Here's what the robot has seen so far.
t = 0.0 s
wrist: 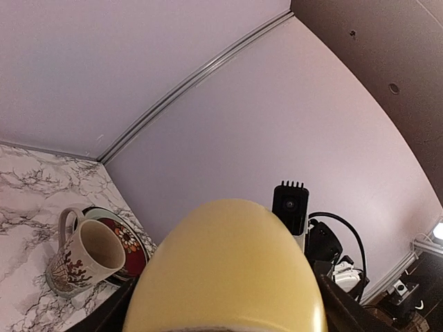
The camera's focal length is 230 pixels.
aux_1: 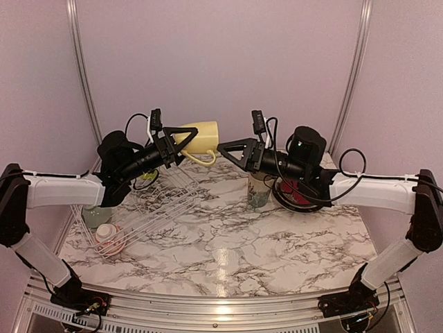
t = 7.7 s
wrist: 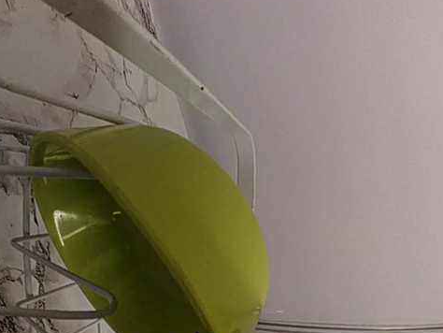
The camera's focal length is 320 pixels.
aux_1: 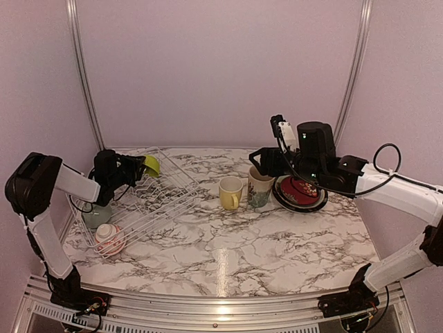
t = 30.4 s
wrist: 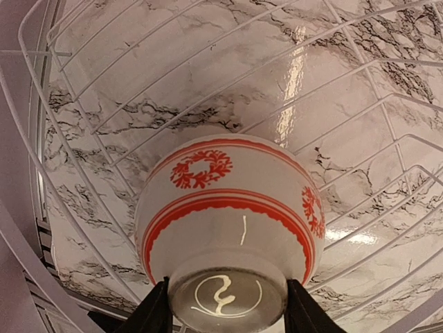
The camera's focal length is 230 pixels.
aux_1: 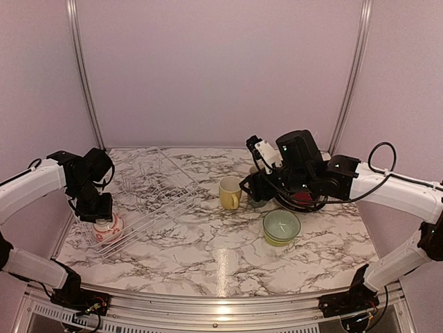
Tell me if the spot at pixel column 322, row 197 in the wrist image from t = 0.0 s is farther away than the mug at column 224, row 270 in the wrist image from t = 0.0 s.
yep
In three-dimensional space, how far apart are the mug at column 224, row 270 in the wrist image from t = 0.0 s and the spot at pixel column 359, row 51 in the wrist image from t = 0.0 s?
235.6 centimetres
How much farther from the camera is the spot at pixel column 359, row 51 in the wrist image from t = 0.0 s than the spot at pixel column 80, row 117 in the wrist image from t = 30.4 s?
154.9 centimetres
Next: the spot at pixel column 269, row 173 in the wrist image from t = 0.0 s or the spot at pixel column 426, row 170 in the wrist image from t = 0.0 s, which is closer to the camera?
the spot at pixel column 269, row 173 in the wrist image from t = 0.0 s
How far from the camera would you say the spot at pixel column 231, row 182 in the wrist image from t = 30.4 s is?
9.1 centimetres
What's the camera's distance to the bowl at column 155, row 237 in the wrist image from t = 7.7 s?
6.5 centimetres
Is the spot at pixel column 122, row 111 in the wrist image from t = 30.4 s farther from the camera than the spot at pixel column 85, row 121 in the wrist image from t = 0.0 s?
nope
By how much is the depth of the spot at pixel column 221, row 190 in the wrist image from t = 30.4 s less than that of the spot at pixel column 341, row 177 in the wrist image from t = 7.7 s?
34.1 centimetres
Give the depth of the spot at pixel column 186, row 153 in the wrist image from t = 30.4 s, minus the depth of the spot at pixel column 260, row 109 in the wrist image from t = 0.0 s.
-65.5 centimetres
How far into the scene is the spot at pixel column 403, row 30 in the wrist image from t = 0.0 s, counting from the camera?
121.1 centimetres
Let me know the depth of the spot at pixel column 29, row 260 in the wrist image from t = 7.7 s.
15.4 centimetres
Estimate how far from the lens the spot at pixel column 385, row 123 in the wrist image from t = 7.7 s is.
35.3 centimetres
